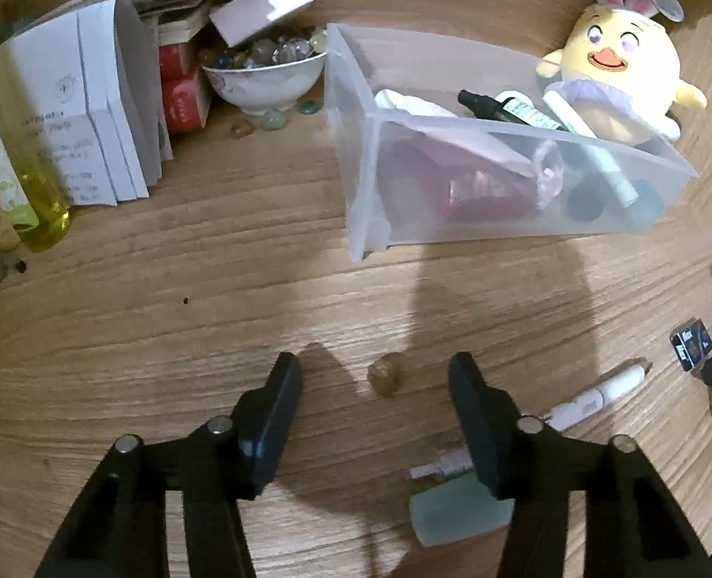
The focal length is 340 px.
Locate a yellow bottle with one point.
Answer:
(22, 140)

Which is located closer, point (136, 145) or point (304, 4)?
point (136, 145)

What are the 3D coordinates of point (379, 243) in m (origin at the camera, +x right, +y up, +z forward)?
(0.012, 0.022, 0.163)

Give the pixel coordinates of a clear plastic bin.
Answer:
(366,151)

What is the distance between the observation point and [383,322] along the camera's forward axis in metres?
0.15

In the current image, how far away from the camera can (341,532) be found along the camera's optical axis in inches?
3.75

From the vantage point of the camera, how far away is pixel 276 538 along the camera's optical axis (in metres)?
0.09

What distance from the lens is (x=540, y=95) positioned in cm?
24.7

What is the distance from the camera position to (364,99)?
106mm

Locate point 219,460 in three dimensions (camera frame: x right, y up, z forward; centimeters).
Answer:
(-3.2, -3.9, 6.5)

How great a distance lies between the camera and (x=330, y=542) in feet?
0.30

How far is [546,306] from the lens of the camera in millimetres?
155

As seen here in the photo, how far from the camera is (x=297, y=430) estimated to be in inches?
4.59

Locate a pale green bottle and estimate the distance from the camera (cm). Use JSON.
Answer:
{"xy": [458, 512], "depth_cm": 9.0}

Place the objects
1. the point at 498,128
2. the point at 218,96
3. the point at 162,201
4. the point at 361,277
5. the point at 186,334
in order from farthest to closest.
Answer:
1. the point at 218,96
2. the point at 162,201
3. the point at 361,277
4. the point at 186,334
5. the point at 498,128

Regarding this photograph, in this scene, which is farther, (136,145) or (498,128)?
(136,145)

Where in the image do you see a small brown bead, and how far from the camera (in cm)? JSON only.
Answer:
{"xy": [386, 373], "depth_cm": 13.2}

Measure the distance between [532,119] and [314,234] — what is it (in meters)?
0.18

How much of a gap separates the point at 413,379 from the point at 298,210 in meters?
0.11

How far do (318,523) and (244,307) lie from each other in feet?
0.32

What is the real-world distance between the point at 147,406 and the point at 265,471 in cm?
7.8

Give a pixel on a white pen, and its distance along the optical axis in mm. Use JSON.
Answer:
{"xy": [603, 392], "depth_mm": 115}

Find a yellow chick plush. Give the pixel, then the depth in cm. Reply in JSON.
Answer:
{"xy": [617, 80], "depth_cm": 21.2}
